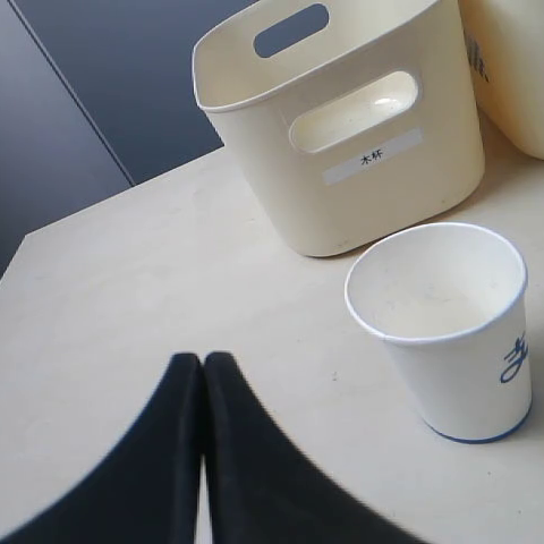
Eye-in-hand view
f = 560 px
length (the paper cup) = 109 millimeters
the paper cup camera range = 301 millimeters
width across the paper cup = 69 millimeters
